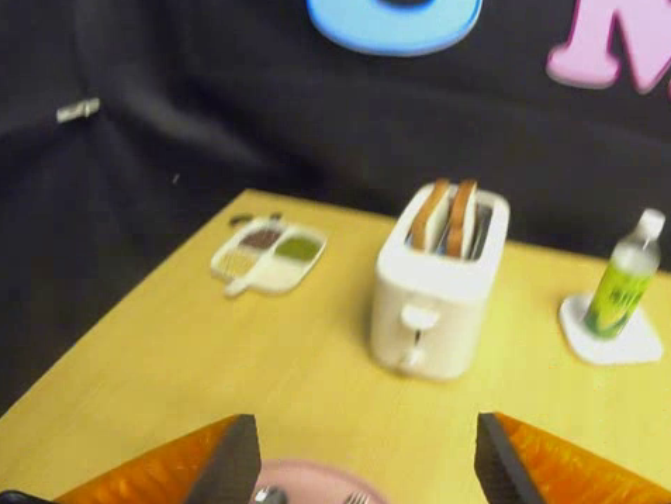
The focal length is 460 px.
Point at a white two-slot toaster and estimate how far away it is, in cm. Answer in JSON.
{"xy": [439, 296], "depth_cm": 44.8}
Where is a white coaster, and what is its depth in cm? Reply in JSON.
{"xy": [619, 349], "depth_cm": 55.6}
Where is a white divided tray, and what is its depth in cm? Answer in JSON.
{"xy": [269, 256], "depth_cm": 73.6}
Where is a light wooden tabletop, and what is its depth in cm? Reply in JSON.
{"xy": [144, 378], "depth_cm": 50.3}
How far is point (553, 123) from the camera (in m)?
0.689
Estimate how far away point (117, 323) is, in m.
0.589
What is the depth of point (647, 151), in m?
0.665
